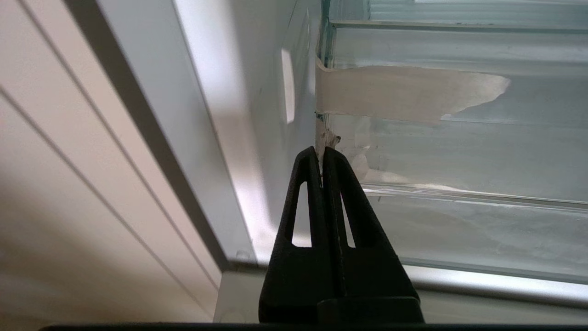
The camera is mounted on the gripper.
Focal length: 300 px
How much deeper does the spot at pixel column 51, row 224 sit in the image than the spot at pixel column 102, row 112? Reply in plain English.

Roughly 123 mm farther from the camera.

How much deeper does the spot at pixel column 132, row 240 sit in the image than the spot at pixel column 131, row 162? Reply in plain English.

Roughly 95 mm farther from the camera.

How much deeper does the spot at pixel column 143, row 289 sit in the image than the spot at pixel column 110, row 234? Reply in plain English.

Roughly 134 mm farther from the camera.

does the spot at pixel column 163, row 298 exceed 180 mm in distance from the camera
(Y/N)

Y

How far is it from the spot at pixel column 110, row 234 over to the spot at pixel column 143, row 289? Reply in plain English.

179 mm

